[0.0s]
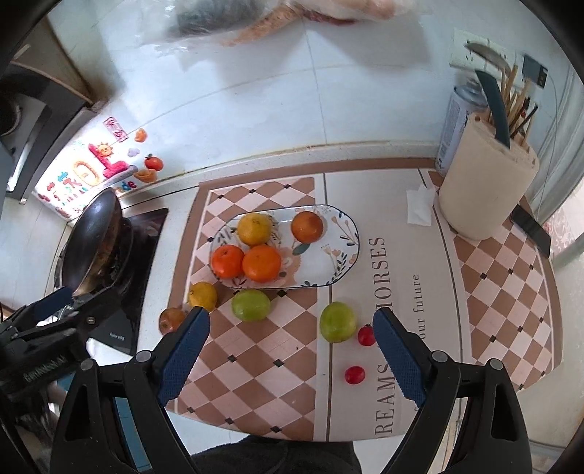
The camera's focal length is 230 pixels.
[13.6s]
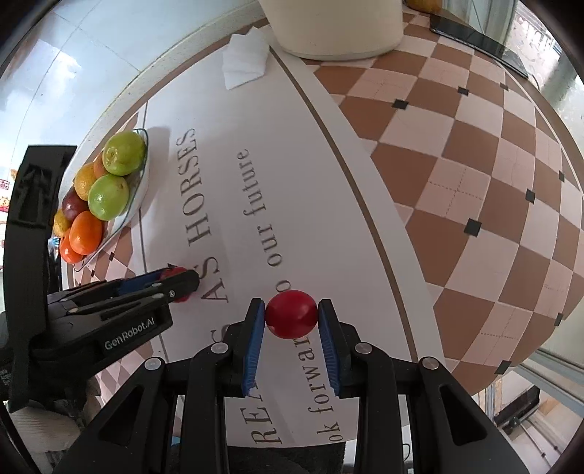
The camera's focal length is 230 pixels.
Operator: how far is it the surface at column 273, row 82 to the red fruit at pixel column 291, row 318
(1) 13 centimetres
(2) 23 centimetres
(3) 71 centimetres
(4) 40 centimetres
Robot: 2
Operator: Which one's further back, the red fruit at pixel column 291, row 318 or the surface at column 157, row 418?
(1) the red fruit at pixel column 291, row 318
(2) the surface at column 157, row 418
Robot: 1
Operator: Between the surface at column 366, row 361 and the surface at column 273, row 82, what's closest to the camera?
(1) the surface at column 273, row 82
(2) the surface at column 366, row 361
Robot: 2
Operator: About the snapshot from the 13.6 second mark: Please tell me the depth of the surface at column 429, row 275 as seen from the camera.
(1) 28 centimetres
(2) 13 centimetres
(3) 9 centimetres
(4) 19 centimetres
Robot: 2
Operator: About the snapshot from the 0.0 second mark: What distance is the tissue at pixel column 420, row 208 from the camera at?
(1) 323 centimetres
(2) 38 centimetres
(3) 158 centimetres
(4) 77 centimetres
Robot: 2
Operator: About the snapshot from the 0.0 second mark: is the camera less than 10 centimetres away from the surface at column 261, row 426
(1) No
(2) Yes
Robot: 1
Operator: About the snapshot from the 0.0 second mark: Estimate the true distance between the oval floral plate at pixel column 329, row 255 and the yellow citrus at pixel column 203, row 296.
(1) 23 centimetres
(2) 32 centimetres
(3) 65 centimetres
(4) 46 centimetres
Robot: 1
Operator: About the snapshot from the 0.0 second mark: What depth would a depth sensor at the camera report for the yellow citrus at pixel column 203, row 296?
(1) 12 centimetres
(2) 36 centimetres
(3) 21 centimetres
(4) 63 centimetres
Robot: 2
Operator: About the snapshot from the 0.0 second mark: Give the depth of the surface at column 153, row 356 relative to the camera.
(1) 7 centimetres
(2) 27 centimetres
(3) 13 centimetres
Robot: 1
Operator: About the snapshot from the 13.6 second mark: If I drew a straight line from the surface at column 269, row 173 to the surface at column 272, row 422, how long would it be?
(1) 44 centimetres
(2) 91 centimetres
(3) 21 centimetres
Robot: 3
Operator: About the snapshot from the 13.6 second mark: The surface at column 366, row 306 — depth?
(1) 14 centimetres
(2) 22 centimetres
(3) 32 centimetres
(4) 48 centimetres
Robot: 1
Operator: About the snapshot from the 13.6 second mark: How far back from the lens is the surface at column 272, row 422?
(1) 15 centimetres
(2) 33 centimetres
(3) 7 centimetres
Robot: 1
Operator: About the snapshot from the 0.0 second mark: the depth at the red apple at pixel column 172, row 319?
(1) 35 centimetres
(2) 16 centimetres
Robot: 1
